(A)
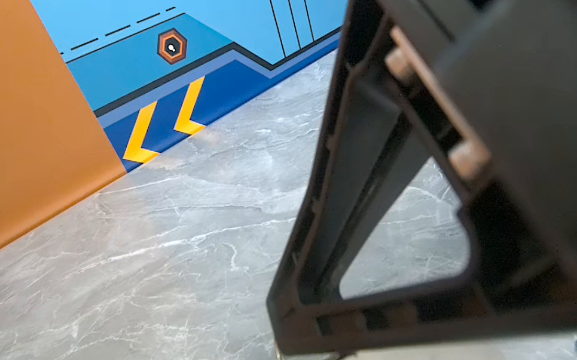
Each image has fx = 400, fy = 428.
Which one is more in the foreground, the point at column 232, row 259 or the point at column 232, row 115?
The point at column 232, row 259.

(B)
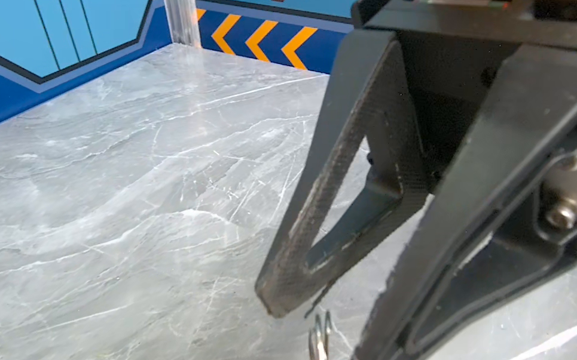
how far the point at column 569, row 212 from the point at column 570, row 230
0.6cm.

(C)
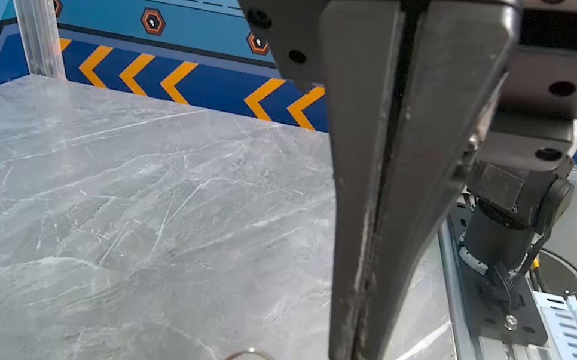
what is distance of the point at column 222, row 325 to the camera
34.5cm.

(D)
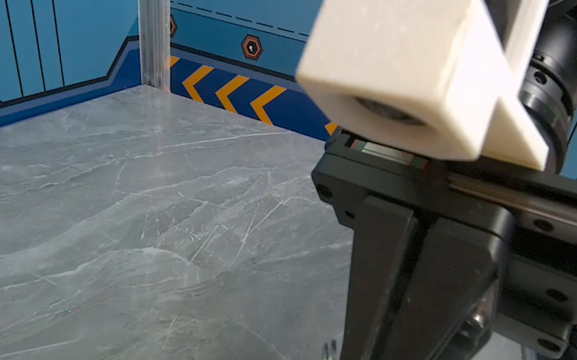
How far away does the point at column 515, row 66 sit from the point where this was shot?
8.2cm.

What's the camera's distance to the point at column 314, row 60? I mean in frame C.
12.7cm.

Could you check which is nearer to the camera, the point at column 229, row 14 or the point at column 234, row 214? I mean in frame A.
The point at column 234, row 214.

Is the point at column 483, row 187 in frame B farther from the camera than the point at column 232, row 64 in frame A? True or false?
False.

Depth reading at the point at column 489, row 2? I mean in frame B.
10.4cm.

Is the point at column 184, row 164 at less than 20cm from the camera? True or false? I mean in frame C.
False.

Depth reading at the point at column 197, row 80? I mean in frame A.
64.0cm.

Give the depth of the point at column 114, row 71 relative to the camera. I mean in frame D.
81.1cm.

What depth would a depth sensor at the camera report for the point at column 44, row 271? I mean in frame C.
37.9cm.

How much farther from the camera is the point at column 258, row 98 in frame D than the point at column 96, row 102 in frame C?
14.2cm.

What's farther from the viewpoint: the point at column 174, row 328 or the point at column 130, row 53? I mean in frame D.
The point at column 130, row 53.

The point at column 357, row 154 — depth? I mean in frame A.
8.3cm.

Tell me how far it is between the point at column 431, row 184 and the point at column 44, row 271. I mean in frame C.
38.8cm.

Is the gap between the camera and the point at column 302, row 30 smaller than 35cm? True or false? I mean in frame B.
False.

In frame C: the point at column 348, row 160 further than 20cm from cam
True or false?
False.

